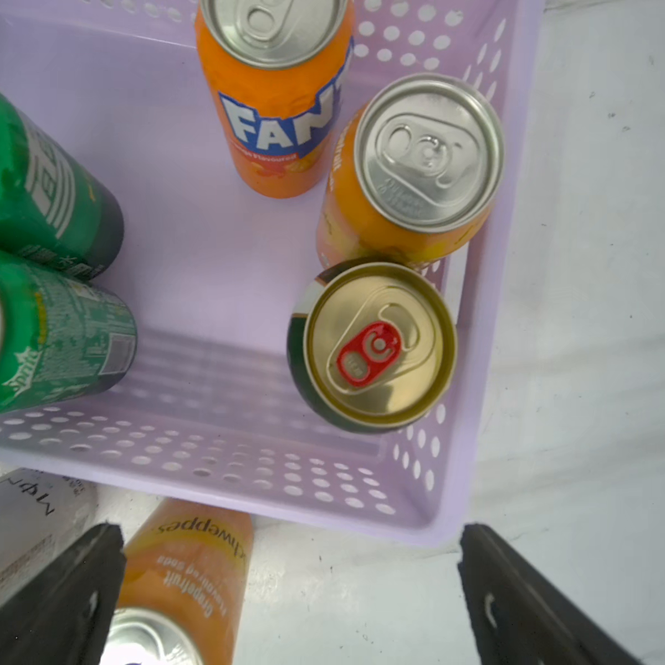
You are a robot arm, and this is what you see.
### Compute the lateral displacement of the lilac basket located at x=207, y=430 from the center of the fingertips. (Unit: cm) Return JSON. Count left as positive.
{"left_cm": 5.7}

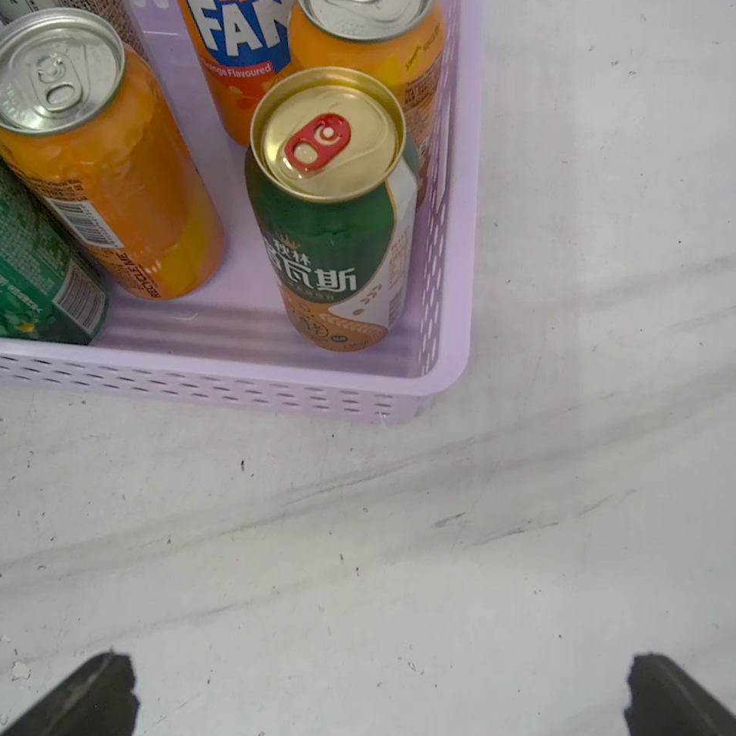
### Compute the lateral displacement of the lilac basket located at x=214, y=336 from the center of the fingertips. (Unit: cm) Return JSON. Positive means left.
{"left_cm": 9.5}

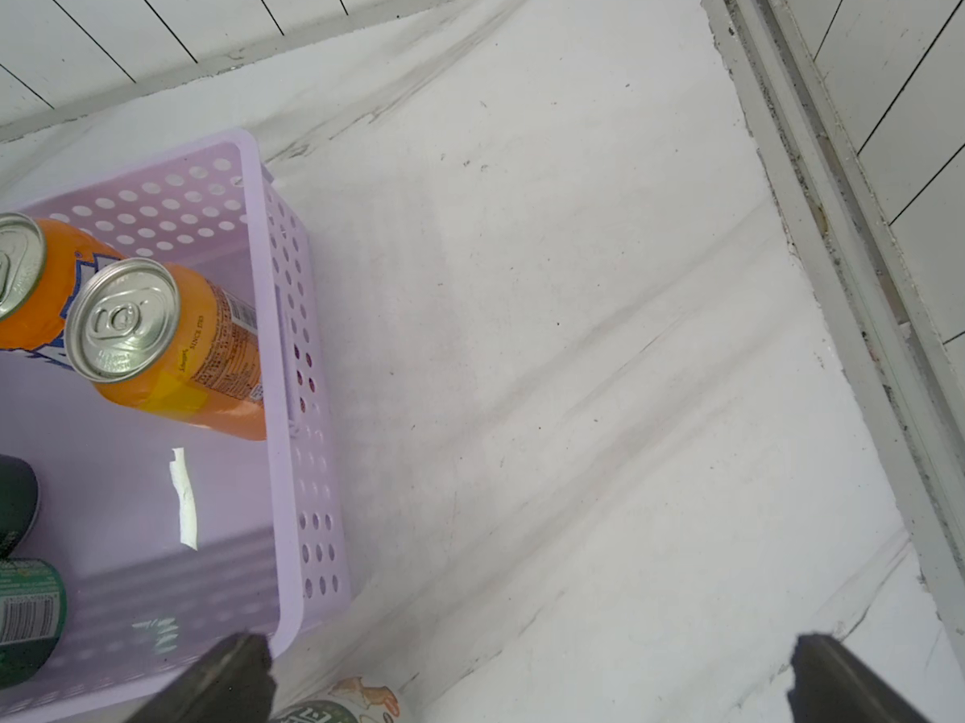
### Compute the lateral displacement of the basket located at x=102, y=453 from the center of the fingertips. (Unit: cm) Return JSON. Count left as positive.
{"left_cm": 27.5}

